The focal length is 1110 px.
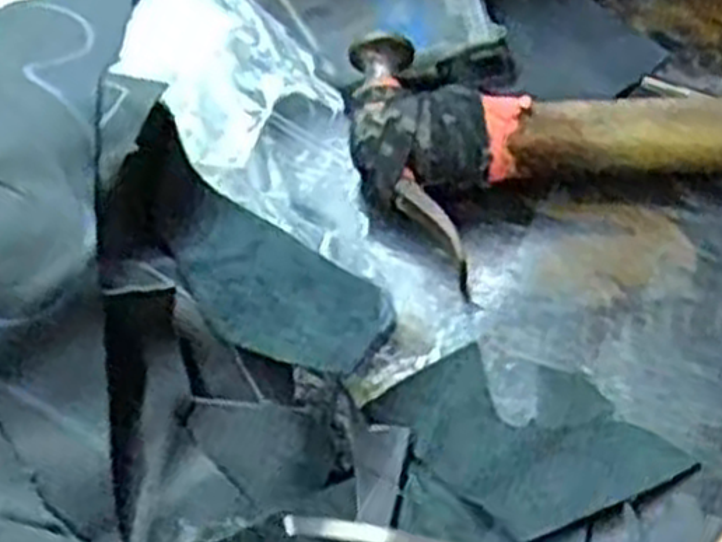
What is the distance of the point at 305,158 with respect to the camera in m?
0.455

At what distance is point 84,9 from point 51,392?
16.3cm

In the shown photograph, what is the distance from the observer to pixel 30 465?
0.379m

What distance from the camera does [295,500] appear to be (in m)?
0.390

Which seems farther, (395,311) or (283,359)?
(395,311)

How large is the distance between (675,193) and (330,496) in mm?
200

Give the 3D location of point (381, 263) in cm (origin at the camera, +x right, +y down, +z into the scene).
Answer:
(0.9, -0.3, 45.6)

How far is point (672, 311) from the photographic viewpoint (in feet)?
1.468

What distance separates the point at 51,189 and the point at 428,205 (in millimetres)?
152

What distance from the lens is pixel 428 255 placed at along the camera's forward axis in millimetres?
483

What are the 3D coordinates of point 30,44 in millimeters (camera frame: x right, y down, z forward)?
(-121, -84, 433)

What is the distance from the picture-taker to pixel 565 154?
47.2 centimetres

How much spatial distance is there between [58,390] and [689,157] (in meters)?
0.270

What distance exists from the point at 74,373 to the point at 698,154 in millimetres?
268

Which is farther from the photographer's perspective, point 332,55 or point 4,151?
point 332,55

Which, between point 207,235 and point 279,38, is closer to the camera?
point 207,235

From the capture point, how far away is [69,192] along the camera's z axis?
38.0 cm

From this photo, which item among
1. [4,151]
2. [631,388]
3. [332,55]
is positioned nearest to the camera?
[4,151]

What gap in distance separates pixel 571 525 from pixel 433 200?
14.6 cm

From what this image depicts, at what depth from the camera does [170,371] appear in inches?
15.60

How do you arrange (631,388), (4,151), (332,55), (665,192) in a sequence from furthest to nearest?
(332,55) → (665,192) → (631,388) → (4,151)

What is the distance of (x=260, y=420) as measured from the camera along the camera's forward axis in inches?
15.64

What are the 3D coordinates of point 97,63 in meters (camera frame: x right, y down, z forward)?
(-0.092, -0.073, 0.410)
